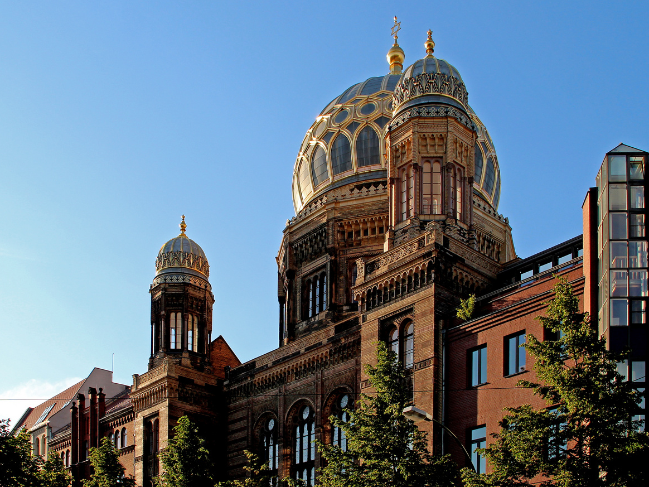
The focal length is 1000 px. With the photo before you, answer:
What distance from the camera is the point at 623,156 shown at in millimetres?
28868

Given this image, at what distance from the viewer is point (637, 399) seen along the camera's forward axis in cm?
2313

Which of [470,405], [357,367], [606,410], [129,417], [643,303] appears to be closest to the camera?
[606,410]

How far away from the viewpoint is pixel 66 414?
242 ft

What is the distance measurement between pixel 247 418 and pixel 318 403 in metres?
5.93

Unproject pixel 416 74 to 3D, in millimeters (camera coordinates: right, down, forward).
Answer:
(3949, -7230, 42722)

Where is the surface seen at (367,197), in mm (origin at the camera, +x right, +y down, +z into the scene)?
(2345, -2481, 54122)

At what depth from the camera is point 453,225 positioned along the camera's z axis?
127ft

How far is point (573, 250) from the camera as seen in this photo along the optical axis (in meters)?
40.3

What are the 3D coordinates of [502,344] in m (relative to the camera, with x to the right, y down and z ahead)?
(5.92, 3.35, 33.13)

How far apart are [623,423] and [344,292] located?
99.7 feet

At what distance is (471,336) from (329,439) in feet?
33.0

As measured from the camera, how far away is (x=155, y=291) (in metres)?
54.2

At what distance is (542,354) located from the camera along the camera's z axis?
79.1 ft

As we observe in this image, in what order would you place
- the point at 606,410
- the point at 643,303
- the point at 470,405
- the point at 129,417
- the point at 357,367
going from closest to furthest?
the point at 606,410 → the point at 643,303 → the point at 470,405 → the point at 357,367 → the point at 129,417

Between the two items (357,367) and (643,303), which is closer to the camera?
(643,303)

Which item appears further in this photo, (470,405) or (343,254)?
(343,254)

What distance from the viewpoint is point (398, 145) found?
136 ft

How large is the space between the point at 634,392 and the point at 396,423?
838 cm

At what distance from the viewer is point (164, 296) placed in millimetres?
53664

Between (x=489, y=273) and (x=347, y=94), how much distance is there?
24.0 metres

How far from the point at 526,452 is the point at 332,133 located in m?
36.3

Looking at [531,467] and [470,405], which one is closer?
[531,467]
